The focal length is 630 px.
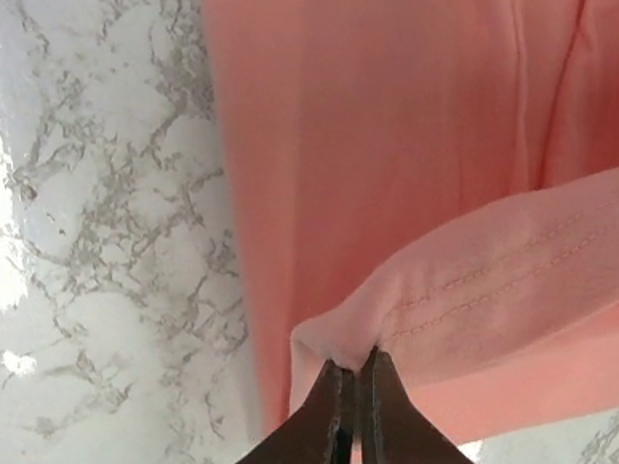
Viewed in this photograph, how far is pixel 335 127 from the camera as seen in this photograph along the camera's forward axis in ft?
0.734

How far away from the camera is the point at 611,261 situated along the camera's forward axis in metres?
0.150

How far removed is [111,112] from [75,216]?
0.037 meters

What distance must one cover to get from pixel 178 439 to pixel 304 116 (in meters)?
0.139

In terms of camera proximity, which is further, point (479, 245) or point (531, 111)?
point (531, 111)

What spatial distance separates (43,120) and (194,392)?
0.114 metres

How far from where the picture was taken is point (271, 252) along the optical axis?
23.5cm

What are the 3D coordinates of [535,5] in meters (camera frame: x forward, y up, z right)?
(0.232, 0.083, 0.083)

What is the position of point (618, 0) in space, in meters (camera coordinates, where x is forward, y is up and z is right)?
(0.236, 0.088, 0.118)

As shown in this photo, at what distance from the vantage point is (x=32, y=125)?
0.670 ft

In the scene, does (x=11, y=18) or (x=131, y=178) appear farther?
(x=131, y=178)

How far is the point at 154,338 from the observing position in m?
0.237

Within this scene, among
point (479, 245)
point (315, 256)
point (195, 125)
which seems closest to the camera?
point (479, 245)

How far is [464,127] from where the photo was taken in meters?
0.235

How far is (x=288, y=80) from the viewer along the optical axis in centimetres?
21.6

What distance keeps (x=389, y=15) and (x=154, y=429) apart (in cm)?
17.9

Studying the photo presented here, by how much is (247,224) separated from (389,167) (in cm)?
5.6

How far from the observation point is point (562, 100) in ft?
0.791

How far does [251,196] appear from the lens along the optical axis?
227 millimetres

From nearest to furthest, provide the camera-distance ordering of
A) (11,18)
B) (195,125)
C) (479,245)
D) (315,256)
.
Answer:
(479,245) < (11,18) < (195,125) < (315,256)

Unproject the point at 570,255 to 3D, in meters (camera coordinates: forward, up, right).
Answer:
(0.152, -0.006, 0.065)

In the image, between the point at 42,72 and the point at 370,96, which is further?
the point at 370,96
